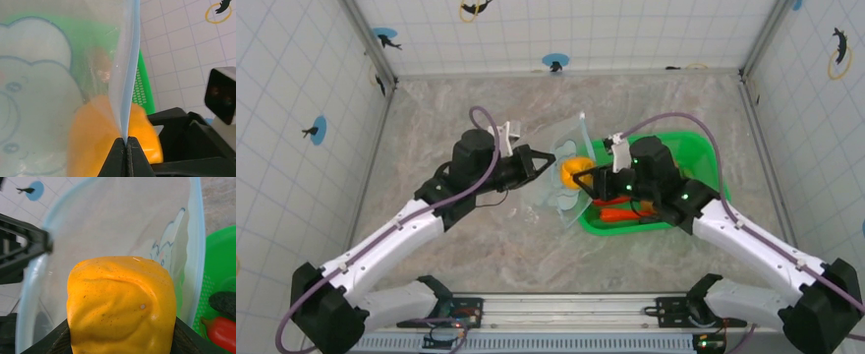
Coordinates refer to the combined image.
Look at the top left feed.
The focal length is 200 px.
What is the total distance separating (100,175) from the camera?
0.064m

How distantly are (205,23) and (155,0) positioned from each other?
212 mm

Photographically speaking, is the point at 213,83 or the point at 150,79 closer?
the point at 213,83

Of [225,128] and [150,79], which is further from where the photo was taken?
[150,79]

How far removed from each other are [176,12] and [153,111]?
0.395 m

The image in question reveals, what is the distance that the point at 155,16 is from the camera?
0.745m

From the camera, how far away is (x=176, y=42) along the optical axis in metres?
0.711

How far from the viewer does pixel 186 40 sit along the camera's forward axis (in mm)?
694

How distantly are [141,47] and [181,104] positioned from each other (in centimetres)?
26.7

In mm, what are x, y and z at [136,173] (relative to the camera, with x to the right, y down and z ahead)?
(6, 27, 64)

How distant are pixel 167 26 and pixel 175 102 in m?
0.281

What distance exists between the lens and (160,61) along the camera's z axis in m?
0.748

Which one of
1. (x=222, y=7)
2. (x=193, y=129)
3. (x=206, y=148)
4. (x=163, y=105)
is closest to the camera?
(x=206, y=148)

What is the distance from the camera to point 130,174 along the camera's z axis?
6.5 centimetres

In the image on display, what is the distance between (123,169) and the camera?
0.229 feet

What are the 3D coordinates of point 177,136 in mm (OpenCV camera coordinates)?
(65, 52, 217)

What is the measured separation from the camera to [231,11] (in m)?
0.613
